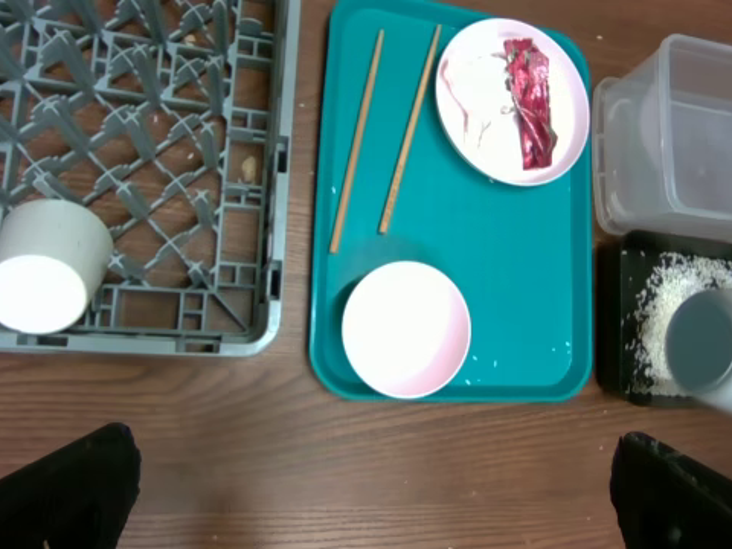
(1) Which sideways direction, left or right, would bring the gripper nearer to the cup as the camera sees it?
A) left
B) right
Solution: A
(2) To centre the cup in the shot, which way should the camera pan, left or right?
A) right
B) left
Solution: B
